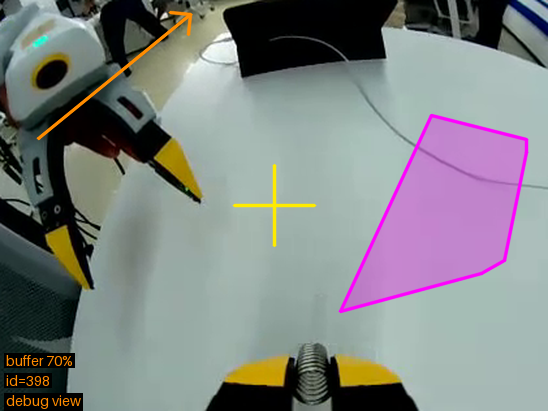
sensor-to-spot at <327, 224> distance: 23.4 centimetres
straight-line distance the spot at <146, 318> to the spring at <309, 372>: 18.4 centimetres
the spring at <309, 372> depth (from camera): 9.9 centimetres
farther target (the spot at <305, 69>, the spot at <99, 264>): The spot at <305, 69>
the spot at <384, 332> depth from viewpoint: 17.8 centimetres
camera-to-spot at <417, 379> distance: 15.2 centimetres
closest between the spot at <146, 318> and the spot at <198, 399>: The spot at <198, 399>
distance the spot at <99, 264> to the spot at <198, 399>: 18.5 centimetres
